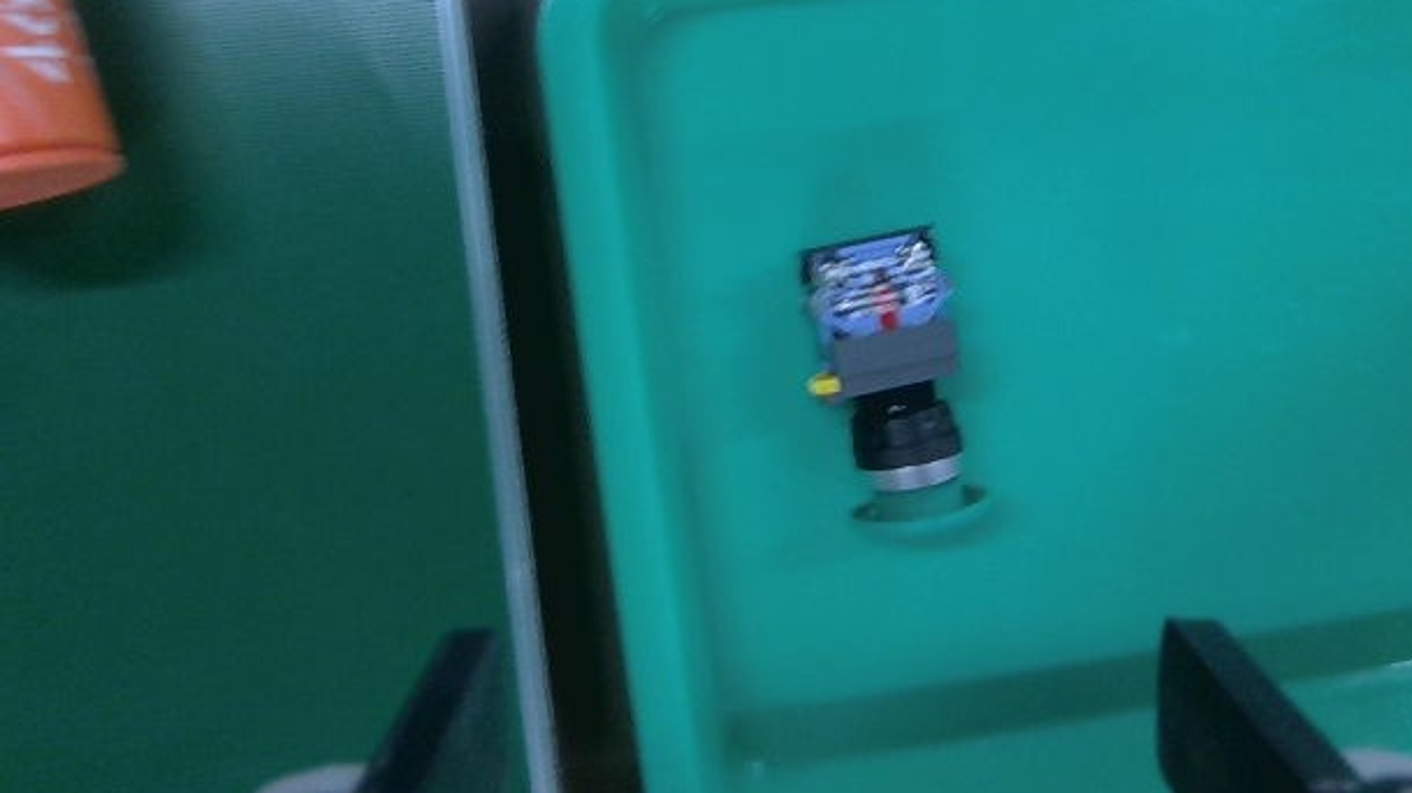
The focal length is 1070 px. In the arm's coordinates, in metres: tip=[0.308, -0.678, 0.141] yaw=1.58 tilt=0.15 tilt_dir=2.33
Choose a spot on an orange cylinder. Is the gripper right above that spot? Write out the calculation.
Orange cylinder: pixel (59, 144)
Going straight down, the gripper lands at: (738, 479)
Gap right in the picture ≈ -0.134 m
Gap up in the picture ≈ 0.084 m
Picture right, in the arm's axes = (cos(yaw), sin(yaw)) = (cos(1.58), sin(1.58)) = (-0.009, 1.000)
Picture up, in the arm's axes = (-sin(yaw), cos(yaw)) = (-1.000, -0.009)
Move = gap right * picture right + gap up * picture up = -0.134 * (-0.009, 1.000) + 0.084 * (-1.000, -0.009) = (-0.083, -0.135) m
Target = tip + move = (0.308, -0.678) + (-0.083, -0.135) = (0.225, -0.813) m
Length of the move = sqrt((-0.083)^2 + (-0.135)^2) = 0.158 m
Lined up (within 0.02 m)? 0.158 >= 0.02, so no
